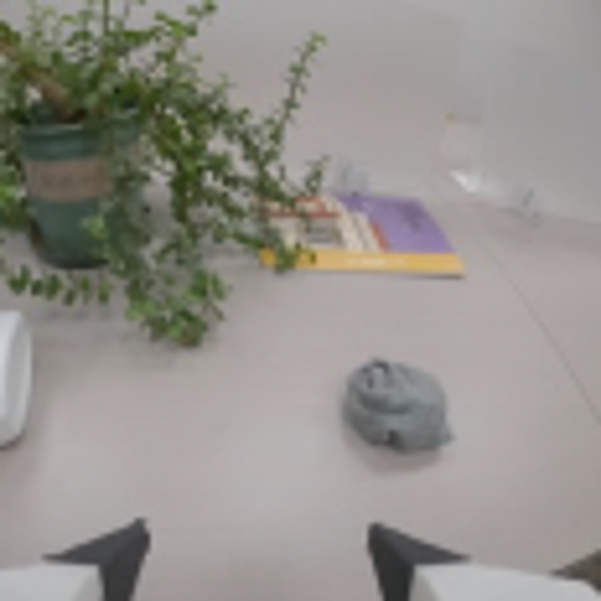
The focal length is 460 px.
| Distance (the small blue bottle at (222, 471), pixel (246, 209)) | Not in frame |
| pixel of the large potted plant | (69, 132) |
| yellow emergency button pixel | Not in the image |
